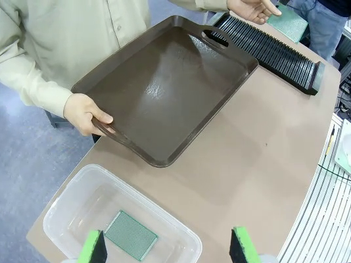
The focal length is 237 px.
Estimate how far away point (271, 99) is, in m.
0.719
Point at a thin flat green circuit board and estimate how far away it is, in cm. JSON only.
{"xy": [132, 236], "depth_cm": 56.7}
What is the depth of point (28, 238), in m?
0.555
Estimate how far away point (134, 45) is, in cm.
56.6
